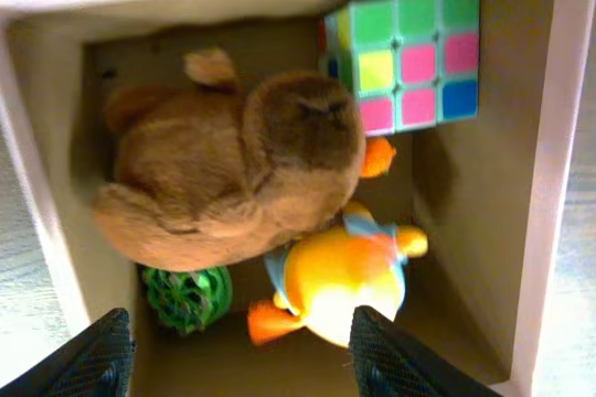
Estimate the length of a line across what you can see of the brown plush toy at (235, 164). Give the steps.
True size ≈ 10.1 cm
Edge pixels: (118, 151), (357, 178)
Size in the image = √((357 − 118)² + (178 − 151)²) = 241 px
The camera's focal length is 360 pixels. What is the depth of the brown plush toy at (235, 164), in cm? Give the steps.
Depth = focal length × true size / size in the image = 360 × 10.1 / 241 = 15.1 cm
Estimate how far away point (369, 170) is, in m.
0.180
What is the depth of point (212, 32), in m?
0.200
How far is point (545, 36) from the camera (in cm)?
12.7
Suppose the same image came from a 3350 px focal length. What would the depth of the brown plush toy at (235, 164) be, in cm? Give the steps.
Depth = focal length × true size / size in the image = 3350 × 10.1 / 241 = 140.4 cm
